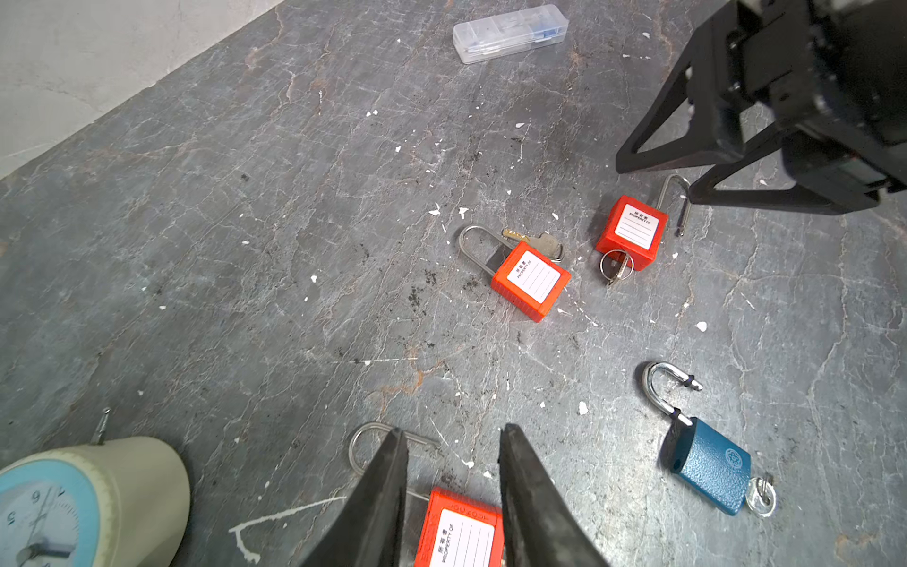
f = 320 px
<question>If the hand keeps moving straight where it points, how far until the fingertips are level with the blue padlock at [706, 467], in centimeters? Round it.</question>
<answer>Roughly 6 centimeters ahead of the tips.</answer>
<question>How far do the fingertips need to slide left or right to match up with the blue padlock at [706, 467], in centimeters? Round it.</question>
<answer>Around 16 centimeters right.</answer>
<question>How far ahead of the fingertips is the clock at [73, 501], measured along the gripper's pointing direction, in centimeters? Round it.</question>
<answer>That'd be 3 centimeters.</answer>
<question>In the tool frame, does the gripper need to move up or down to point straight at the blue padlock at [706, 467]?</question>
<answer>Move down.</answer>
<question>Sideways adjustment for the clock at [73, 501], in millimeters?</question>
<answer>I'd say 178 millimeters left.</answer>
